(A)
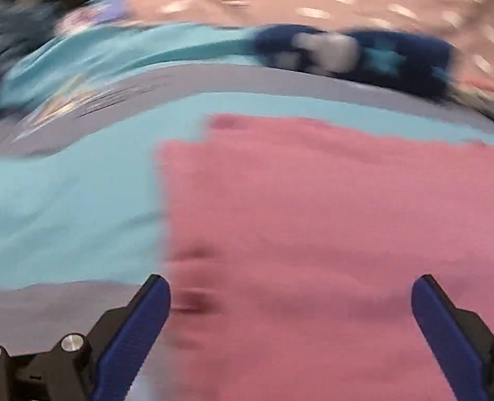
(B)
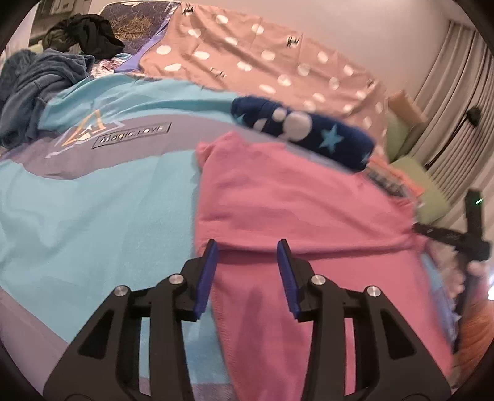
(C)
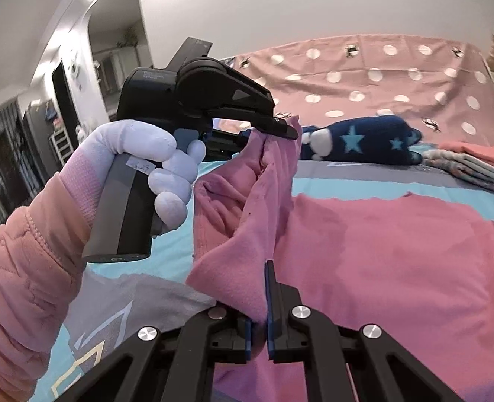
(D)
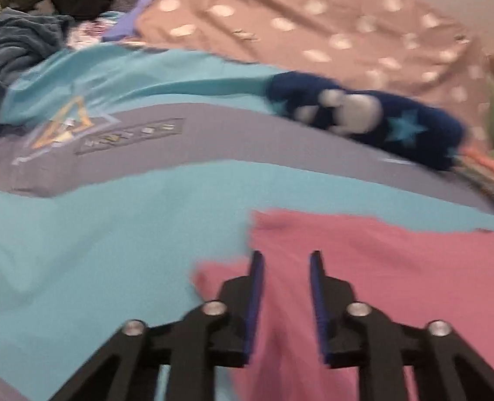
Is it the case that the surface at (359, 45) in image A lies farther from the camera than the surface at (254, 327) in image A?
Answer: Yes
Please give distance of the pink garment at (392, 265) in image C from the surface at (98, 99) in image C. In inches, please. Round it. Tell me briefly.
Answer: Straight line: 131 inches.
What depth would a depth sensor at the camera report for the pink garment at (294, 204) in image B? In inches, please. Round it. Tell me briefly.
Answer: Looks like 8 inches.
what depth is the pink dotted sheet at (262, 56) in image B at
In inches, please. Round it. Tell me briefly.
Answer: About 30 inches.
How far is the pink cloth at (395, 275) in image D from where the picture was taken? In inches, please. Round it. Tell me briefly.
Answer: 7 inches from the camera.
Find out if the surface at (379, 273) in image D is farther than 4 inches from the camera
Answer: Yes
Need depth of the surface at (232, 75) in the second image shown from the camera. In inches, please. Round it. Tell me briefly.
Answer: 25 inches.
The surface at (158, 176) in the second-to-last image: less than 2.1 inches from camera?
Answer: No
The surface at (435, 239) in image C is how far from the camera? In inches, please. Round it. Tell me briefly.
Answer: The depth is 8 inches.
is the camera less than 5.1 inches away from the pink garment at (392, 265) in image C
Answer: No
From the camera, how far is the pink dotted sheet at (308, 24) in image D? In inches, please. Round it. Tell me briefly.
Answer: The pink dotted sheet at (308, 24) in image D sits about 29 inches away.
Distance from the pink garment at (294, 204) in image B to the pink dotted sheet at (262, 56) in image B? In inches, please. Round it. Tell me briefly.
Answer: Around 35 inches.
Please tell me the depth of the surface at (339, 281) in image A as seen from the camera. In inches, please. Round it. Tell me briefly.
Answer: It's 7 inches away.
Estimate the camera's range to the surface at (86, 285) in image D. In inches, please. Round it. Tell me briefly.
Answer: Estimated at 7 inches.
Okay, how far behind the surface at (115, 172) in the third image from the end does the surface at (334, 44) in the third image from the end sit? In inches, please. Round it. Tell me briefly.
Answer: By about 24 inches.
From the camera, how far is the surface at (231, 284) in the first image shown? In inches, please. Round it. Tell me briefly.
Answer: 7 inches, roughly.
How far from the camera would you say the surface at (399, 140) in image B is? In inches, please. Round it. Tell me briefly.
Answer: Approximately 43 inches.
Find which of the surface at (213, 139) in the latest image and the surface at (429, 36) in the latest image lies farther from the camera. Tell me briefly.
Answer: The more distant is the surface at (429, 36) in the latest image.
